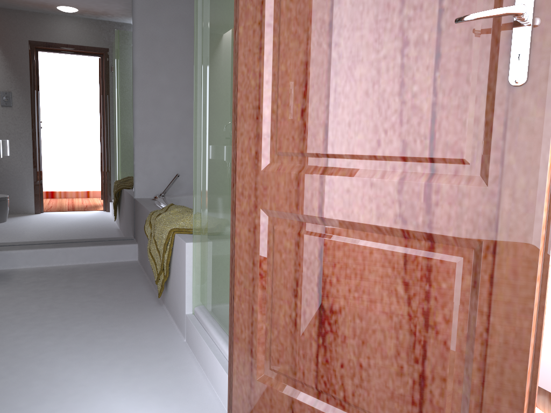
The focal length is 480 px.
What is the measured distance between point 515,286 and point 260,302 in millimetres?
580

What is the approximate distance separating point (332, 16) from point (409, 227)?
1.46ft

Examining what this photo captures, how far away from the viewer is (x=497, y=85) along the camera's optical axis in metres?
0.75

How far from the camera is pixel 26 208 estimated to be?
3396 millimetres

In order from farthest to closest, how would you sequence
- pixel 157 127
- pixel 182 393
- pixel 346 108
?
pixel 157 127, pixel 182 393, pixel 346 108

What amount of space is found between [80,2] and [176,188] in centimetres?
149

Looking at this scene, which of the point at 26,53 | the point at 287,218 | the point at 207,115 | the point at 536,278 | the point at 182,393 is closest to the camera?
the point at 536,278

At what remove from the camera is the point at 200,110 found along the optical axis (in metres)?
2.03

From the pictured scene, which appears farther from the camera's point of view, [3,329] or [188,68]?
[188,68]

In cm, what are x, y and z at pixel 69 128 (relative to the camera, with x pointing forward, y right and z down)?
(344, -149, -56)

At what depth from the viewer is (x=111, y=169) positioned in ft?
11.8

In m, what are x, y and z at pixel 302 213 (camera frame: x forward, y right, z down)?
(1.04, 0.06, 0.02)

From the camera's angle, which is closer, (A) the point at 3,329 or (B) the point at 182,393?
(B) the point at 182,393

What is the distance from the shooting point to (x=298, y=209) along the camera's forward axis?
3.42ft

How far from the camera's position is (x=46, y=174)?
3419 millimetres

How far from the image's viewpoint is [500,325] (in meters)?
0.78

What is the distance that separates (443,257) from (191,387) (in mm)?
1225

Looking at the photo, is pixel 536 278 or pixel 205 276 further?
pixel 205 276

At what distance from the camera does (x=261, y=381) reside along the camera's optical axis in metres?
1.16

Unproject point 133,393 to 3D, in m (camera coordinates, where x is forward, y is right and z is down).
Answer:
(1.69, -0.50, 0.66)

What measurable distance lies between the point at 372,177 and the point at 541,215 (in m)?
0.30

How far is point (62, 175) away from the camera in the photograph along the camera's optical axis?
346 centimetres

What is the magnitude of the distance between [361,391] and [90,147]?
3.08m
